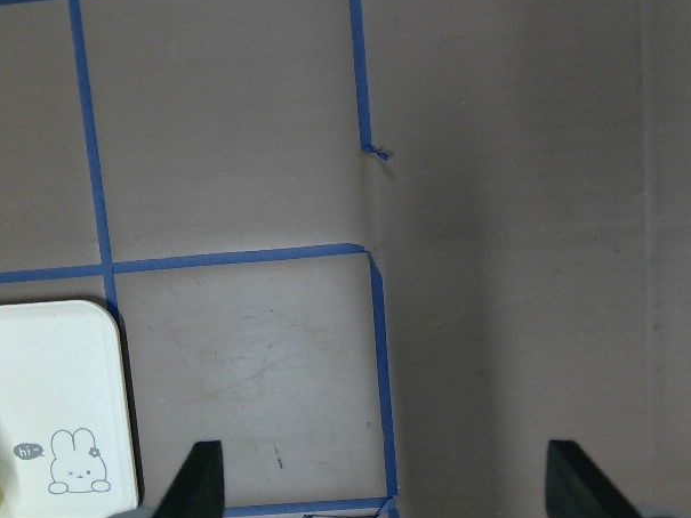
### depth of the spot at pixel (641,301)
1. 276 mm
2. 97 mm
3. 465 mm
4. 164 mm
3.

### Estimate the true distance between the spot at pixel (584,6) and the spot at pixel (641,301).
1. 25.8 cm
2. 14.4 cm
1.

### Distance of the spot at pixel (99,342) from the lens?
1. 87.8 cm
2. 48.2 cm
2.

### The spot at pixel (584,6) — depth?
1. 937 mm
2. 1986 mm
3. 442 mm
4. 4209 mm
3.

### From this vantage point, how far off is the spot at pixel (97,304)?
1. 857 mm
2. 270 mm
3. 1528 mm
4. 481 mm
4.

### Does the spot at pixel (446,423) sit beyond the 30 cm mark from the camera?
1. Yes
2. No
1.

